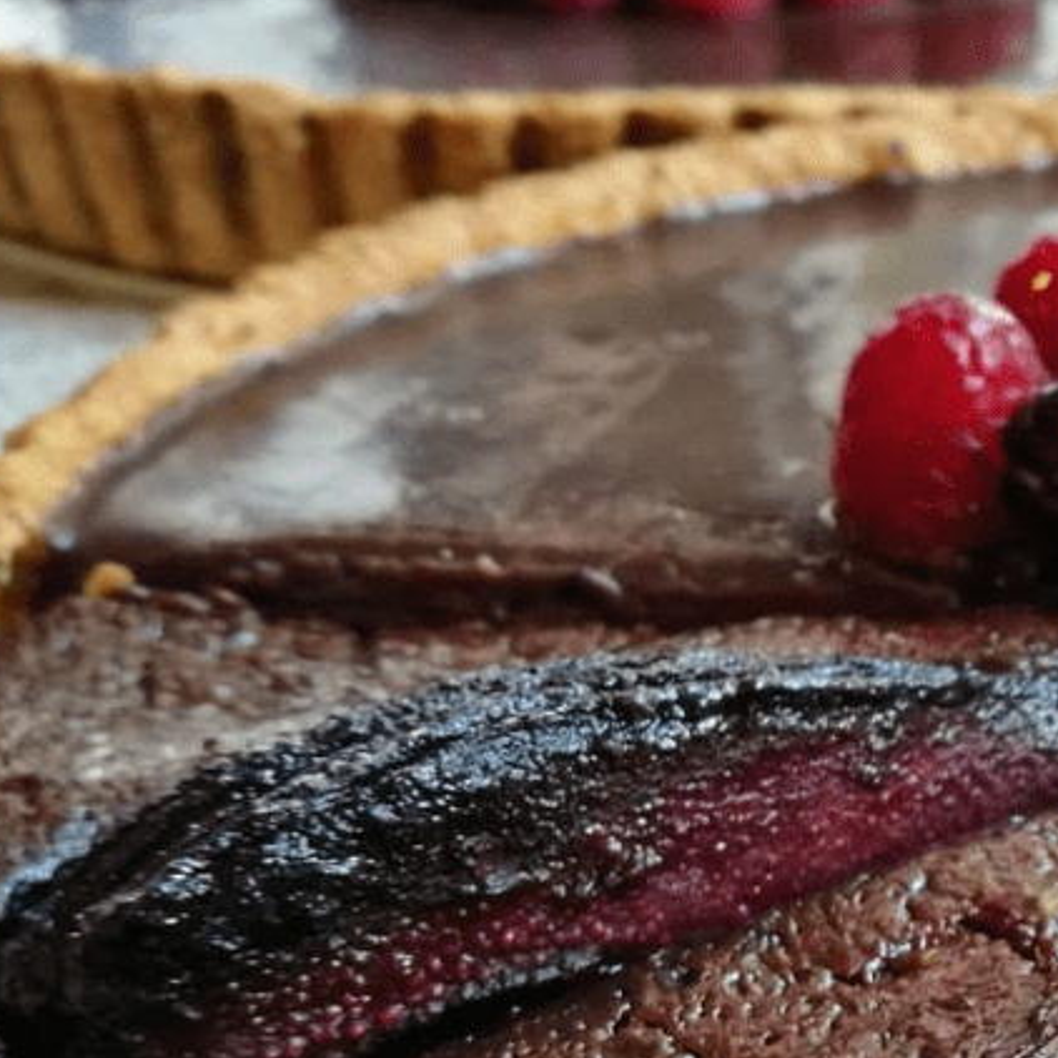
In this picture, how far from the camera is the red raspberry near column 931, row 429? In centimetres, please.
approximately 32.3 cm
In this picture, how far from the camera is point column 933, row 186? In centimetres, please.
approximately 41.5 cm
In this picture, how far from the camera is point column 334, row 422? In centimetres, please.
approximately 36.2 cm
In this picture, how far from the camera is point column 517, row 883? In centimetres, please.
approximately 28.8 cm
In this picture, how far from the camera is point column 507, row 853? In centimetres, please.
approximately 28.7 cm
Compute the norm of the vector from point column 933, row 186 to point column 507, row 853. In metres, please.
approximately 0.150 m
